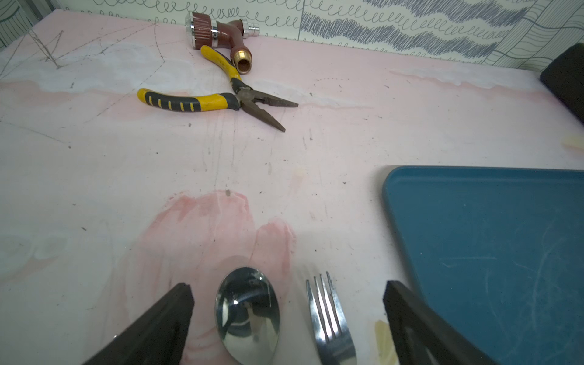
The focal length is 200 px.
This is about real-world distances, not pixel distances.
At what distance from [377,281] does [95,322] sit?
0.18 m

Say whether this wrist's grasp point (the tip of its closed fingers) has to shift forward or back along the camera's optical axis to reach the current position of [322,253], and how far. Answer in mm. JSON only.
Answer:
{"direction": "forward", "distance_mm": 62}

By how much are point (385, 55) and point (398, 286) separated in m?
0.41

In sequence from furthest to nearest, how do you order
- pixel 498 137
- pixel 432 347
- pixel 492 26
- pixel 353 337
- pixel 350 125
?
1. pixel 492 26
2. pixel 498 137
3. pixel 350 125
4. pixel 353 337
5. pixel 432 347

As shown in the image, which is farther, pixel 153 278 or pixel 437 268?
pixel 437 268

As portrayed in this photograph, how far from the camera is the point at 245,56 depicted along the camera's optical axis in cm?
25.2

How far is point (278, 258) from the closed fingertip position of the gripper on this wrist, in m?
0.06

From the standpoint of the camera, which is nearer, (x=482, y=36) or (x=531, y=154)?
(x=531, y=154)

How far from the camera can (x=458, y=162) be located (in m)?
0.24

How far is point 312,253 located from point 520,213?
0.696 ft

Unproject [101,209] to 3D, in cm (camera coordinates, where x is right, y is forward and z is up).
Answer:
(-14.0, 15.2, -2.1)

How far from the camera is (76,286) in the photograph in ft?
0.41

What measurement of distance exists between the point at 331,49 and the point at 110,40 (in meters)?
0.33

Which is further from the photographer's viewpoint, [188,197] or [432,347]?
[188,197]

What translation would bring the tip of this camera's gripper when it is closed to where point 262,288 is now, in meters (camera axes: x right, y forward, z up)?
(-0.017, 0.036, -0.015)

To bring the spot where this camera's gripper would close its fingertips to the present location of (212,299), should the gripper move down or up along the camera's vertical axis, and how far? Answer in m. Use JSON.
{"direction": "down", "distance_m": 0.022}

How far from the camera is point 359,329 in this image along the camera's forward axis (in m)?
0.13

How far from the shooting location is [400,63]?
14.37 inches

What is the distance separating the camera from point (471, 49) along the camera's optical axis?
39.7 cm

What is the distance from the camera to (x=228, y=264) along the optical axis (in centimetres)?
14.4

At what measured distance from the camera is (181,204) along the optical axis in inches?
6.41

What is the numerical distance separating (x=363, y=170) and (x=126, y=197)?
0.21 m

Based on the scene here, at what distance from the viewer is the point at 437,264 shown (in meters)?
0.16

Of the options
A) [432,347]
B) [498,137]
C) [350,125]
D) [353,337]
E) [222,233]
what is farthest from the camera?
[498,137]

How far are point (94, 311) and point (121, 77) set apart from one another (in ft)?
0.75

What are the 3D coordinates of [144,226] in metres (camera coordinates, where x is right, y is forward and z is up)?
(-0.106, 0.150, -0.032)

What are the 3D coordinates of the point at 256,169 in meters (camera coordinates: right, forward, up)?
(-0.030, 0.191, 0.009)
